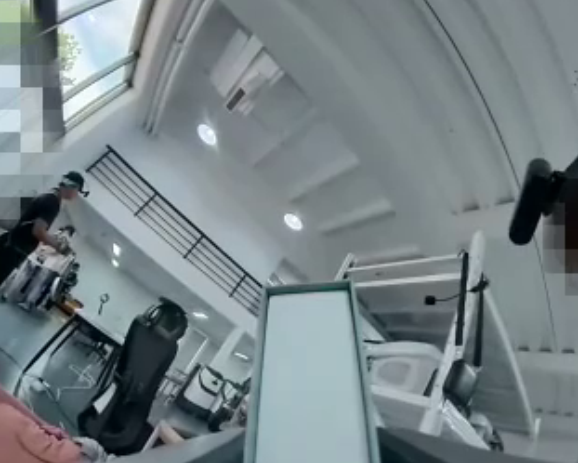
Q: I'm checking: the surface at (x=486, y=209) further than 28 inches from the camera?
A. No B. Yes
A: B
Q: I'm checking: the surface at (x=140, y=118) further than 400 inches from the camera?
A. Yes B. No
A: B
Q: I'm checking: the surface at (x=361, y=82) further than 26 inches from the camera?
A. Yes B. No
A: A
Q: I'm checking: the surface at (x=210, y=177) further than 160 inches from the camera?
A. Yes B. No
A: A
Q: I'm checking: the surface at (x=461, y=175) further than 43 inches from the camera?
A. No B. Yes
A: B
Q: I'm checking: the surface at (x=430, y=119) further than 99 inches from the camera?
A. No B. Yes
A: A
